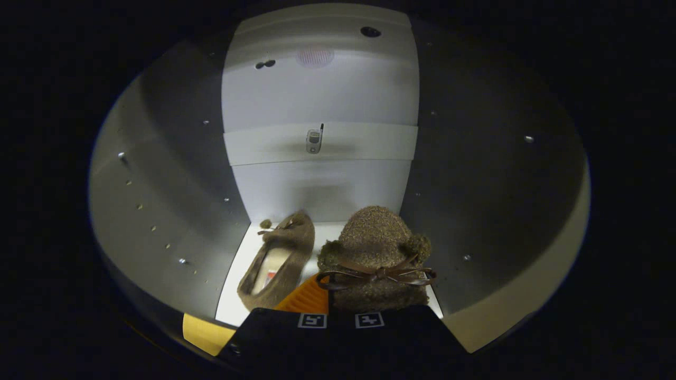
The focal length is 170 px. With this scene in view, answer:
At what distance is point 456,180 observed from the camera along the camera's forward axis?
0.587ft

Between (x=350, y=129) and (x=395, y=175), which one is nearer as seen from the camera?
(x=350, y=129)

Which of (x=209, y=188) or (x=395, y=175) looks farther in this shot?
(x=395, y=175)

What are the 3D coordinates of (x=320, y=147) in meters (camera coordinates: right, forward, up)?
(-0.036, 0.271, 0.093)

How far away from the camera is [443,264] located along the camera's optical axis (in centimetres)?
20.0

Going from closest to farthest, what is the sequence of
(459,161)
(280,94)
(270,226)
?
(459,161), (280,94), (270,226)

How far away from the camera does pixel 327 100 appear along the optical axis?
0.736 ft

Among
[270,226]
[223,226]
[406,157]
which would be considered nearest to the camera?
[223,226]

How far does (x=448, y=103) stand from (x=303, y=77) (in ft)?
0.69

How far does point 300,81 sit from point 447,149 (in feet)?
0.78

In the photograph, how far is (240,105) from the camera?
208 mm

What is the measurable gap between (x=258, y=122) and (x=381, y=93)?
203 mm

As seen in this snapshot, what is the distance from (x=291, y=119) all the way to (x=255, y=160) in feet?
0.34

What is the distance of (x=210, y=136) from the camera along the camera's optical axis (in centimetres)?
19.6

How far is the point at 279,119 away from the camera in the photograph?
0.766 ft

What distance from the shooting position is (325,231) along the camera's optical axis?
36.3 centimetres

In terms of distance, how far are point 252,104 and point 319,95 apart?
0.361 ft

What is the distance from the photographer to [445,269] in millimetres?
191

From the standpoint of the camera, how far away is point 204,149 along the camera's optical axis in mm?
187

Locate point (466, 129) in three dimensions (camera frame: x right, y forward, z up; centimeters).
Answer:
(14.0, 14.4, 8.7)

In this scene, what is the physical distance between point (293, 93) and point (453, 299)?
41.0 cm

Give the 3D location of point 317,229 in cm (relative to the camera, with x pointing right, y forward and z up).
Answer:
(-5.4, 36.4, -8.1)

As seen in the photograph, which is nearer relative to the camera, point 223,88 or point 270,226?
point 223,88
